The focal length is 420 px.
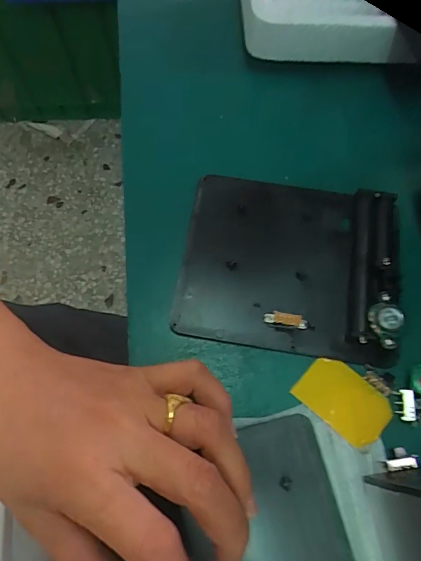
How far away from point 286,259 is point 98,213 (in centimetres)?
92.3

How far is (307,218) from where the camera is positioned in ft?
0.880

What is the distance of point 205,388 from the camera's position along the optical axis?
0.688 ft

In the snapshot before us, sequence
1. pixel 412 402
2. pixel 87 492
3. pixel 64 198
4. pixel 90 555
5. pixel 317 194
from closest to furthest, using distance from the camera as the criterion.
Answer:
pixel 87 492
pixel 90 555
pixel 412 402
pixel 317 194
pixel 64 198

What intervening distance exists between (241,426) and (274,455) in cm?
2.3

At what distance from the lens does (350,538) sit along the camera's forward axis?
0.205m

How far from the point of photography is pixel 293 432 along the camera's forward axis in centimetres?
22.2

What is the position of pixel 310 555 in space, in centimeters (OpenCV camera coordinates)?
(4.9, 13.5, 20.4)

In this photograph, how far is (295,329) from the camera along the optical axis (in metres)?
0.241

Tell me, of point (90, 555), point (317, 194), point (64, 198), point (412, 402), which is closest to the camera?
point (90, 555)

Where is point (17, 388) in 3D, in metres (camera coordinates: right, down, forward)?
(-0.089, 0.050, 0.192)

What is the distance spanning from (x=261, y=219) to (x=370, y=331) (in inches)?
3.67

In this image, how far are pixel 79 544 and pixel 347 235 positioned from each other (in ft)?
0.723

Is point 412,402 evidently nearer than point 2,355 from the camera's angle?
No

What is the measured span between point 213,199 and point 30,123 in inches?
44.95

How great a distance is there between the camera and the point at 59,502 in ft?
0.538

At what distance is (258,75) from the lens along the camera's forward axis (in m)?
0.326

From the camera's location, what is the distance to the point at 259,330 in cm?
24.3

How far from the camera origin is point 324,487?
0.214 m

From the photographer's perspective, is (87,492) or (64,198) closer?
(87,492)

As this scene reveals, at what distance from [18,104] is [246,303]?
122.3 centimetres

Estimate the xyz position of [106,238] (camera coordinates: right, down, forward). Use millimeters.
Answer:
(-270, -109, 1079)

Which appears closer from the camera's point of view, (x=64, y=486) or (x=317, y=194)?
(x=64, y=486)
